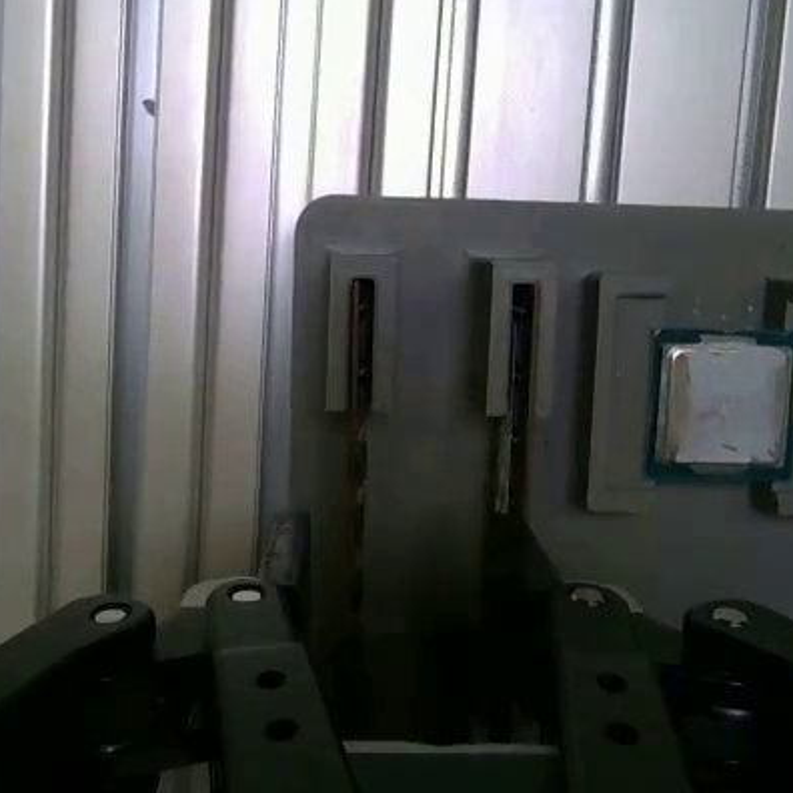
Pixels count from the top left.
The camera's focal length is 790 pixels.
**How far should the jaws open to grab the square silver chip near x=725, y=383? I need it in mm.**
around 32 mm

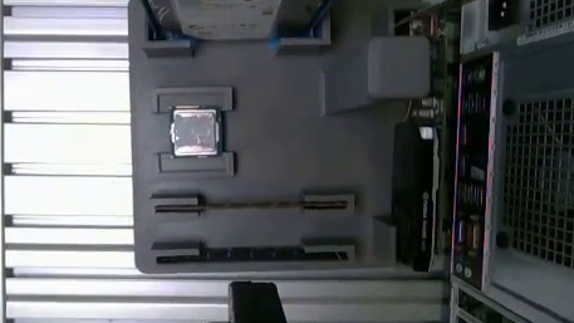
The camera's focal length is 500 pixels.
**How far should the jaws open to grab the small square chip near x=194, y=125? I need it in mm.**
around 35 mm

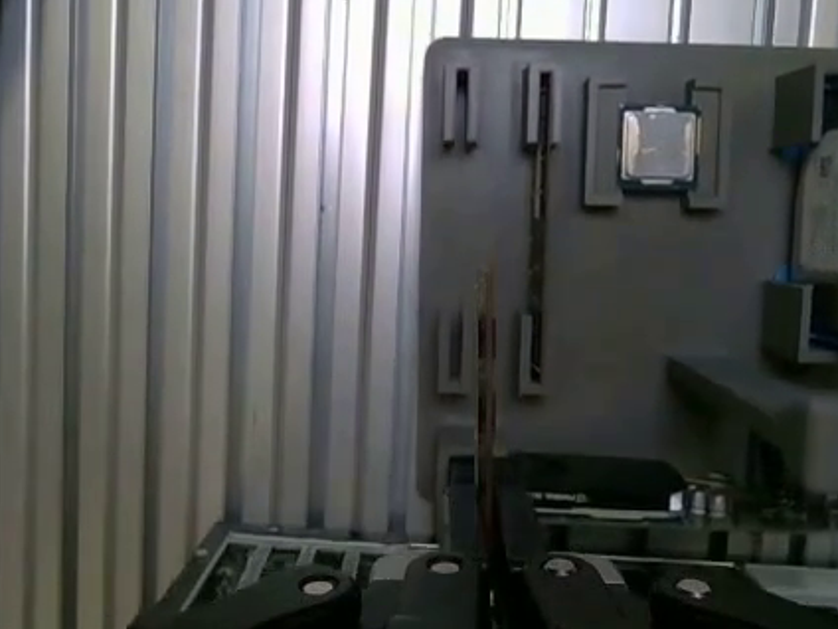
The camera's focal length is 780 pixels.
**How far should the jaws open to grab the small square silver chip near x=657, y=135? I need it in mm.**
around 34 mm

